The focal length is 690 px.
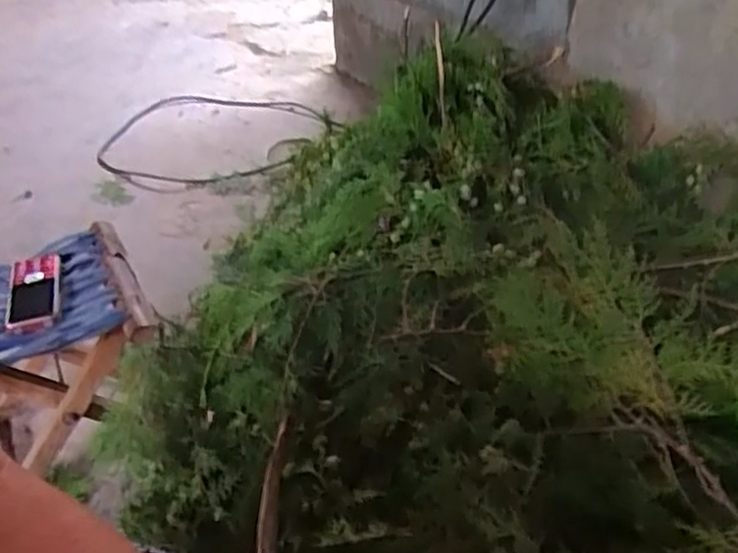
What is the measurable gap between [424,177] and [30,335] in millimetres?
515

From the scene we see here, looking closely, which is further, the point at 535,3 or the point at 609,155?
the point at 535,3

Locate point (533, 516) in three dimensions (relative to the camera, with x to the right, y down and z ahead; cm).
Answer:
(13.6, 19.9, 56.8)

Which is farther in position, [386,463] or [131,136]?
[131,136]

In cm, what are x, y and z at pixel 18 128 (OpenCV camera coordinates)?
(-77.1, -32.5, 153.1)

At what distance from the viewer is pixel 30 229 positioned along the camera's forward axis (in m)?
1.29

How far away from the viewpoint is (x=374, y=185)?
88.0cm

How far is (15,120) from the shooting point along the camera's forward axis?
1572 millimetres

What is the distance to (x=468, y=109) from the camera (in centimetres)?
101.1

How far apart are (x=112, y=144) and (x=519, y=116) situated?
2.940 feet

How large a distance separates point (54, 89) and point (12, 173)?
0.29 m

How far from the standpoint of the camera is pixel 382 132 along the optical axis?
3.201 ft

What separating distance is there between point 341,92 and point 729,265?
123.6cm

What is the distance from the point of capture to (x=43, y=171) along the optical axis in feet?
4.75

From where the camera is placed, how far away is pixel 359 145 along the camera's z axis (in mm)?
1016

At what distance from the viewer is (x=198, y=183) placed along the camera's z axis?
4.681 feet

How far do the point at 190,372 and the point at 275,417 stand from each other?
0.11 m

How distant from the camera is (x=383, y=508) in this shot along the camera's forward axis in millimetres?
619

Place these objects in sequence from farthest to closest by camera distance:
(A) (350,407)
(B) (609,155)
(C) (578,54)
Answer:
(C) (578,54)
(B) (609,155)
(A) (350,407)

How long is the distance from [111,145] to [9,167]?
205mm

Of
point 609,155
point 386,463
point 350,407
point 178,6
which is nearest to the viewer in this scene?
point 386,463

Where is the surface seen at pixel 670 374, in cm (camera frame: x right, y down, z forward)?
(22.8, 7.4, 51.4)
